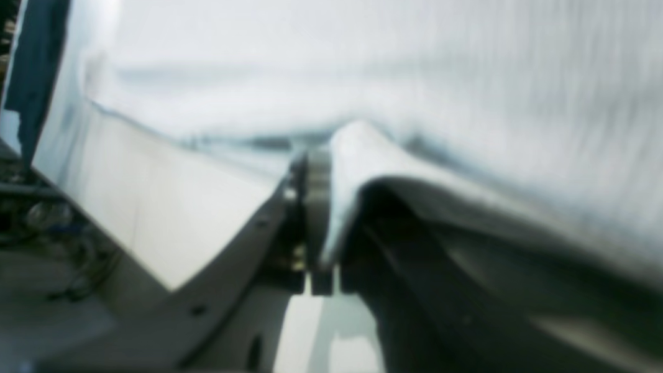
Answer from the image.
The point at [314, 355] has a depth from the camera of 17 cm.
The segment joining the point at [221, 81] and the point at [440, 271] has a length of 24 cm.
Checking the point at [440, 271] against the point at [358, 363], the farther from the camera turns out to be the point at [358, 363].
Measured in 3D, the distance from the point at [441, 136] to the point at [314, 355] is 13 cm.
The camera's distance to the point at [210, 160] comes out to 26 cm.
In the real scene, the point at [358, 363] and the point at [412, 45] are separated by 15 cm, point to point.
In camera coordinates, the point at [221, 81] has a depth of 26 cm.
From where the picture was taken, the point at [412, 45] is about 16 cm away.
